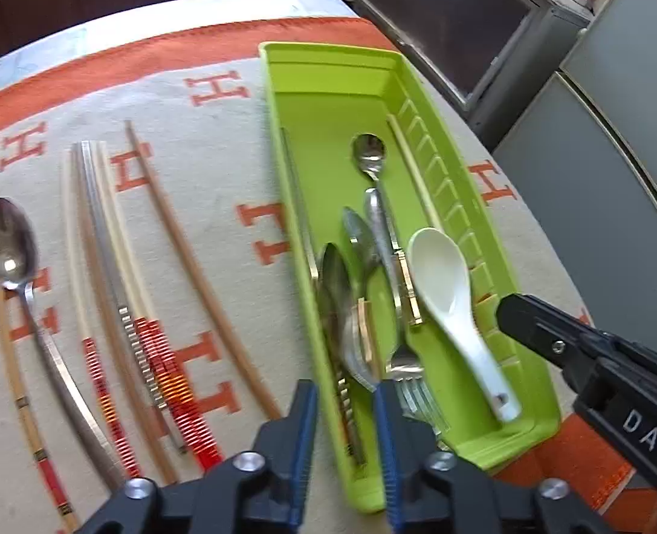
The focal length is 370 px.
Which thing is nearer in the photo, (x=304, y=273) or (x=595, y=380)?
(x=595, y=380)

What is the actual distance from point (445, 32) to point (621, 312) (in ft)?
2.238

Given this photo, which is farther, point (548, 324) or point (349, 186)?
point (349, 186)

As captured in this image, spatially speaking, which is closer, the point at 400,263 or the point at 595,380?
the point at 595,380

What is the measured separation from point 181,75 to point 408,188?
217mm

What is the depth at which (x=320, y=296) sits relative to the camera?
0.605ft

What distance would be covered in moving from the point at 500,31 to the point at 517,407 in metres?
0.704

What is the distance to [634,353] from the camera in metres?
0.120

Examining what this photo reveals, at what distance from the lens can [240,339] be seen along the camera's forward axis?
190mm

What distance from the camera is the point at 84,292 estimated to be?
182 millimetres

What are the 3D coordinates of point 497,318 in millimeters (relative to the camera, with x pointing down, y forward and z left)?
(23, 158, -78)

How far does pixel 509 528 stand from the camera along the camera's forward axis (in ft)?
0.188

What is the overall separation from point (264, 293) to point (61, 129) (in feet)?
0.732

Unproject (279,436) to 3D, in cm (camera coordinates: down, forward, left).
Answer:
(4.2, 8.5, 1.2)

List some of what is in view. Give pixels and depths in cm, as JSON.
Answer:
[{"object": "white ceramic spoon", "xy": [445, 284], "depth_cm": 21.8}, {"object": "fork", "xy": [409, 386], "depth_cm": 18.9}, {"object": "long green tray", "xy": [333, 84], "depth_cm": 28.6}, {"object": "small steel spoon", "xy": [371, 156], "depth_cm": 25.0}]

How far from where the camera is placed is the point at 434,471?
0.230 feet

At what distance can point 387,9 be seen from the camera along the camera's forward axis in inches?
31.82

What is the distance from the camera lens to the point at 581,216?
1.786 ft
